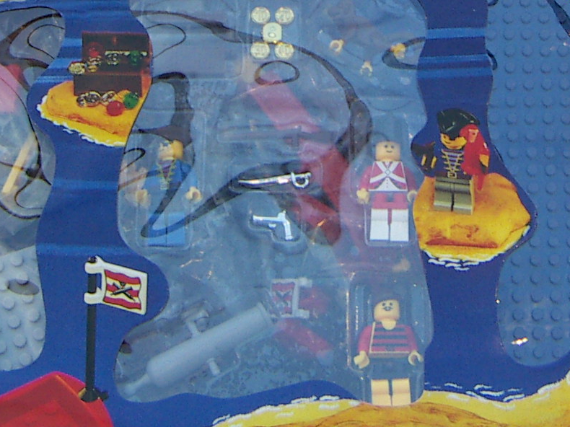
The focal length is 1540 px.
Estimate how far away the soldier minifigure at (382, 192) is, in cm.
63.9
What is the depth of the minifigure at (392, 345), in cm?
61.8
